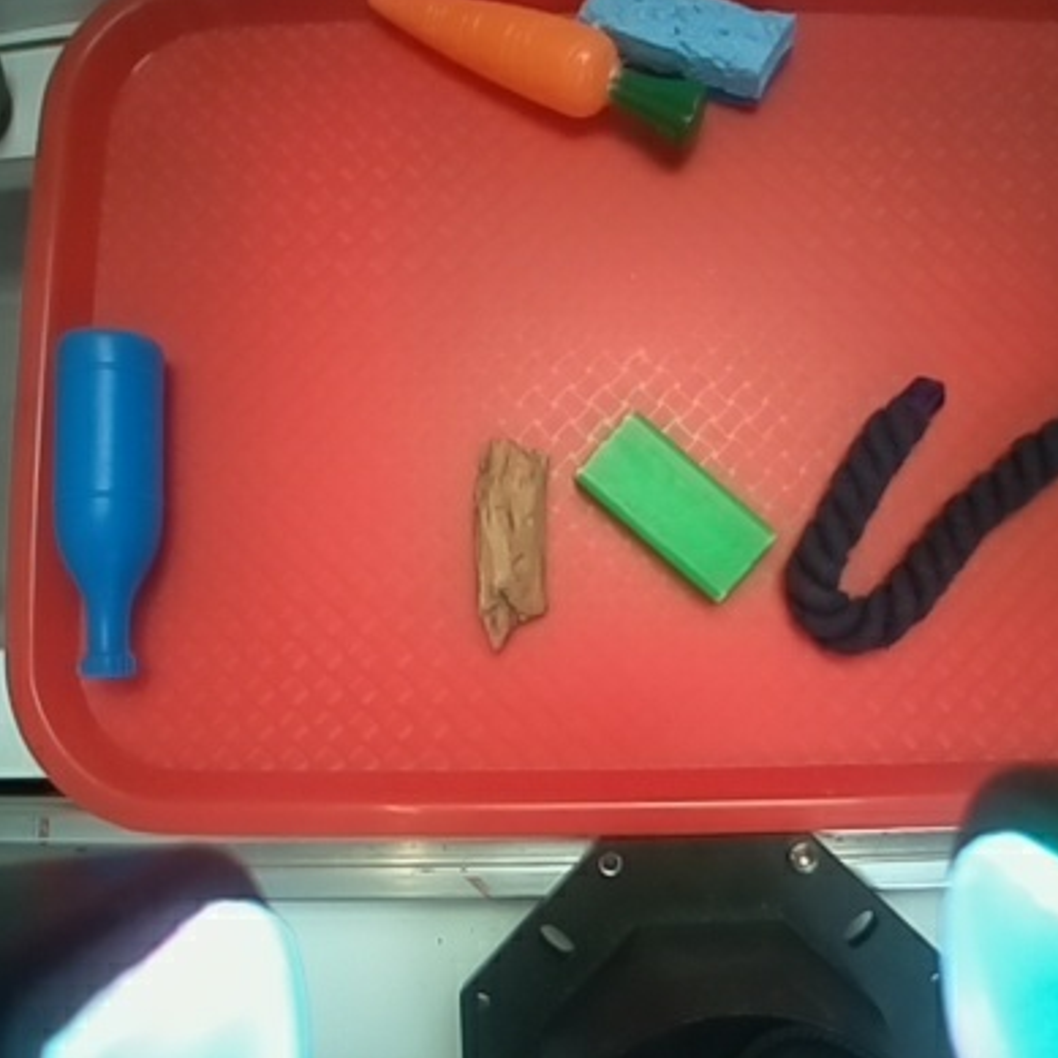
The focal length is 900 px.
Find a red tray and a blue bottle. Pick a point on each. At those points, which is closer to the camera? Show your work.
Red tray: pixel (349, 303), depth ≈ 29.7 cm
Blue bottle: pixel (110, 485), depth ≈ 26.8 cm
Comparison: 26.8 < 29.7
Closer: blue bottle
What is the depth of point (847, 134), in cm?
30.6
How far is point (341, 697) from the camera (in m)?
0.29
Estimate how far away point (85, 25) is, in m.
0.29
